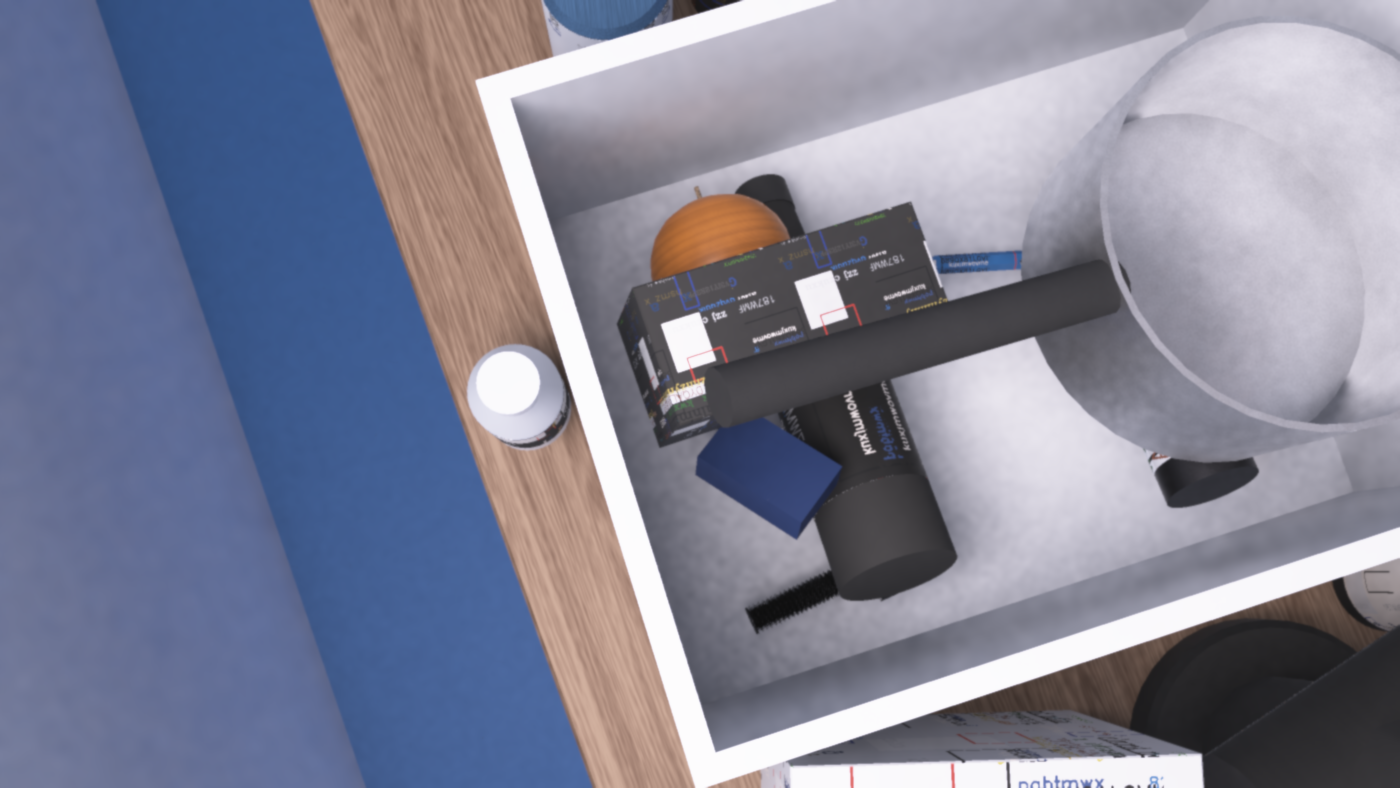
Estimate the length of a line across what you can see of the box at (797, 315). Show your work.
Real span ≈ 14.4 cm
Opposite edges: (633, 372), (935, 268)
Apparent span = √((935 − 633)² + (372 − 268)²) = 319 px
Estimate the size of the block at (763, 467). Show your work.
Real span ≈ 6.0 cm
Opposite edges: (714, 435), (821, 504)
Apparent span = √((821 − 714)² + (504 − 435)²) = 127 px
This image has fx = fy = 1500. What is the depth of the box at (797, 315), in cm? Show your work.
Distance from the camera = focal length × real span ÷ apparent span = 1500 × 14.4 ÷ 319 = 67.7 cm
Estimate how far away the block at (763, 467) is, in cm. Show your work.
Distance from the camera = focal length × real span ÷ apparent span = 1500 × 6.0 ÷ 127 = 70.9 cm
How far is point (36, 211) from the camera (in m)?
1.252
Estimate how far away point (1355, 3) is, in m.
0.678
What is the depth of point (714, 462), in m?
0.702
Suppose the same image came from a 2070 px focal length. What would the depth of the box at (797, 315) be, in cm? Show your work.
Distance from the camera = focal length × real span ÷ apparent span = 2070 × 14.4 ÷ 319 = 93.4 cm
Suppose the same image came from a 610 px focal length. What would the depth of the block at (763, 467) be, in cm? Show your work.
Distance from the camera = focal length × real span ÷ apparent span = 610 × 6.0 ÷ 127 = 28.8 cm
